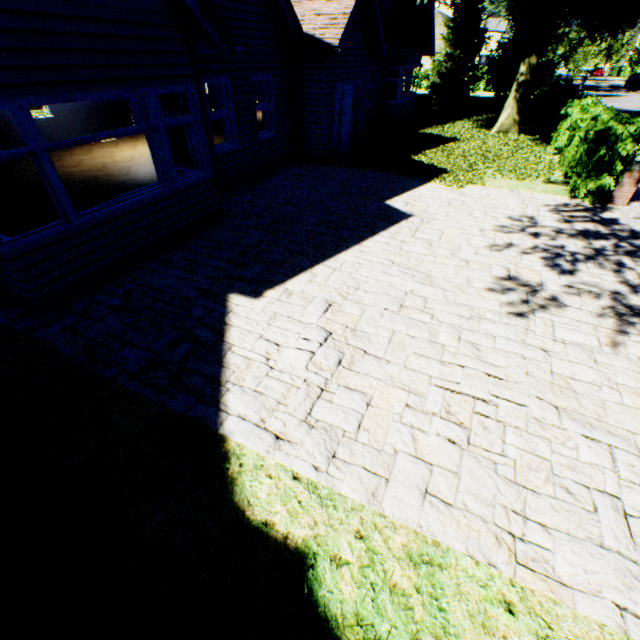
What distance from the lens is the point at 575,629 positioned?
2.18 metres

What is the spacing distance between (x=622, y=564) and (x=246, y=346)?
13.3 feet

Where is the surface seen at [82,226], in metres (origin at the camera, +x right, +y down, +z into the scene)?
(-3.69, -1.45, 4.97)

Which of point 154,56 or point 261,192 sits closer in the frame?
point 154,56

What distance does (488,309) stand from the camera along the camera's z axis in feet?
16.2

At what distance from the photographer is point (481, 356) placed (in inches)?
164

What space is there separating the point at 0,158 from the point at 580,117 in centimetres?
1379

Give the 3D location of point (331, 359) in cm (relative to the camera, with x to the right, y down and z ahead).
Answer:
(15, 51, 410)

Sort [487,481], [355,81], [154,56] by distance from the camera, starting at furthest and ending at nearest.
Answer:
1. [355,81]
2. [154,56]
3. [487,481]

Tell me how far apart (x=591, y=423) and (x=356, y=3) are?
480 inches

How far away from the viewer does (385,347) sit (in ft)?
14.0

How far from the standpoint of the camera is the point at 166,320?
4.67 meters

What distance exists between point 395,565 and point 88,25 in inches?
283

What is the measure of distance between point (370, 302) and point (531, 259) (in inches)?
141

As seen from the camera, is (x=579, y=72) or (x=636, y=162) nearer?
(x=636, y=162)

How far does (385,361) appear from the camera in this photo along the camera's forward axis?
13.4ft

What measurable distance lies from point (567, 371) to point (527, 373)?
1.70 feet

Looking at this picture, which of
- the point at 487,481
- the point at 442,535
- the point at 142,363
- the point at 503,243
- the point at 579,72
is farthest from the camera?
the point at 579,72

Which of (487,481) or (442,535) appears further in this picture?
(487,481)

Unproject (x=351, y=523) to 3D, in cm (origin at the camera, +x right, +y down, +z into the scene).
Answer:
(26, 169, 266)

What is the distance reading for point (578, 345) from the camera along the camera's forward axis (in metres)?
4.33

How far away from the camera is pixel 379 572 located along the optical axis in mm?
2410

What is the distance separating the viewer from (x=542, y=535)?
2.60 metres
